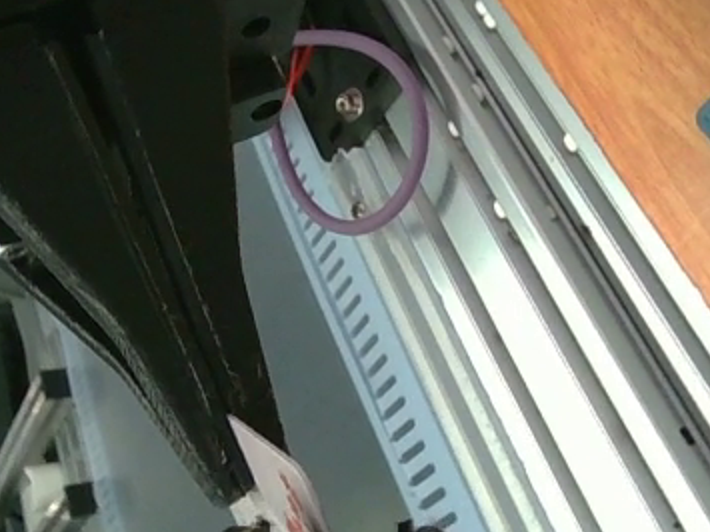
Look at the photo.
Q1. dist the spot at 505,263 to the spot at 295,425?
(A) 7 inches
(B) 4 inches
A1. A

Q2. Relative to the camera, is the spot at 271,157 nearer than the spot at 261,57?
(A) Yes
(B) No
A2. B

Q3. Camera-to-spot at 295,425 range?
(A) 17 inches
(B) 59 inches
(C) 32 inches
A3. A

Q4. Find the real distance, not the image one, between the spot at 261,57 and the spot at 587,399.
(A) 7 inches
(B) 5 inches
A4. A

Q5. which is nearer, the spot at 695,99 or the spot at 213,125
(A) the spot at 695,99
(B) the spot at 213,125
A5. B

